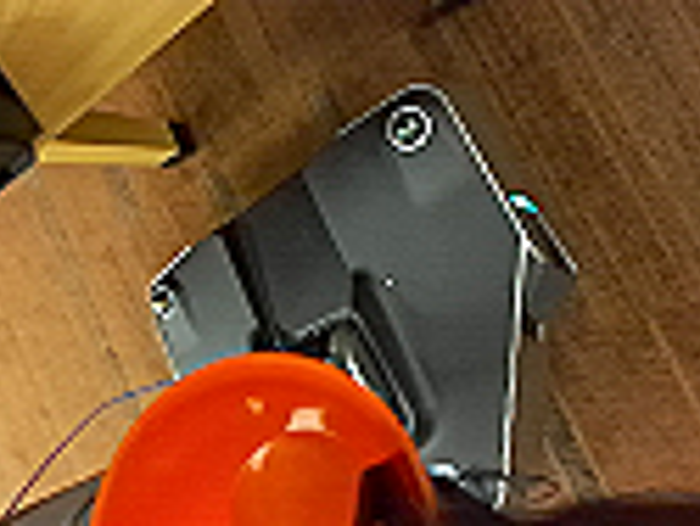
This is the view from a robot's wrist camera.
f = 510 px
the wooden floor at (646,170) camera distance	778 millimeters
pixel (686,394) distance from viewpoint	797 millimeters
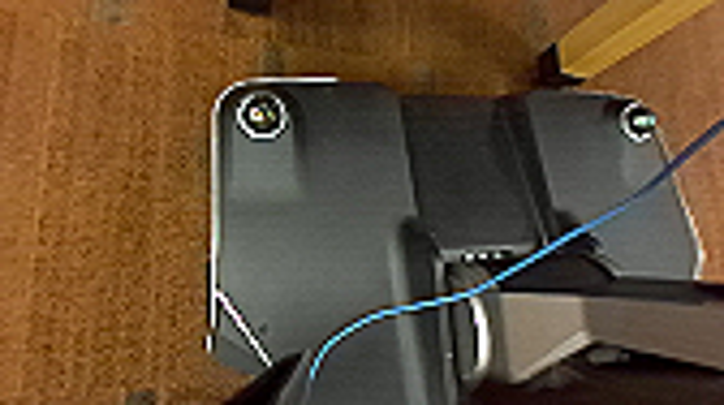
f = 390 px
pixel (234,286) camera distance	397 millimeters
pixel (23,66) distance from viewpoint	663 millimeters
